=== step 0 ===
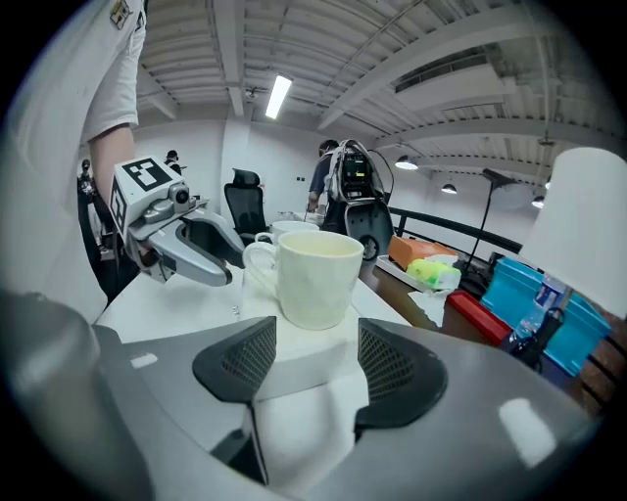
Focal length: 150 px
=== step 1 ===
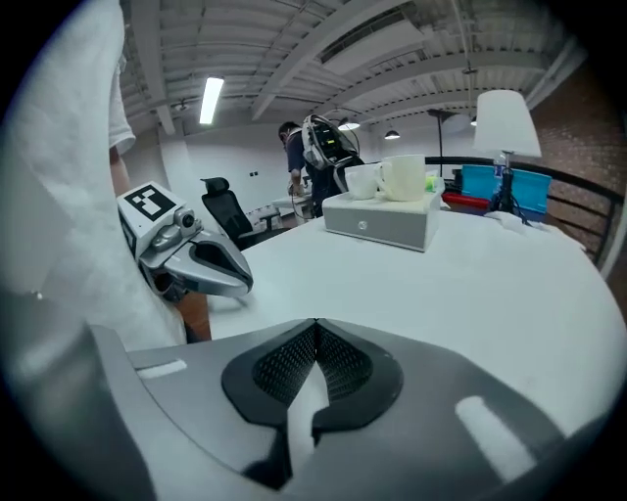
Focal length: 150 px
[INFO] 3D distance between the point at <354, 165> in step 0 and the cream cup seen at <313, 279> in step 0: 34.4 inches
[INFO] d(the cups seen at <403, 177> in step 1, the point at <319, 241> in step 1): 8.7 inches
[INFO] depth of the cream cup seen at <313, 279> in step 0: 4.8 inches
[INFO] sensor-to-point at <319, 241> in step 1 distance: 13.7 inches
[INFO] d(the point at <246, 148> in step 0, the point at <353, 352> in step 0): 152.3 inches
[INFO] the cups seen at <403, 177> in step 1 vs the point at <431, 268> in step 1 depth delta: 2.0 inches
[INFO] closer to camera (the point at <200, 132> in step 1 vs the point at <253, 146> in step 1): the point at <200, 132> in step 1
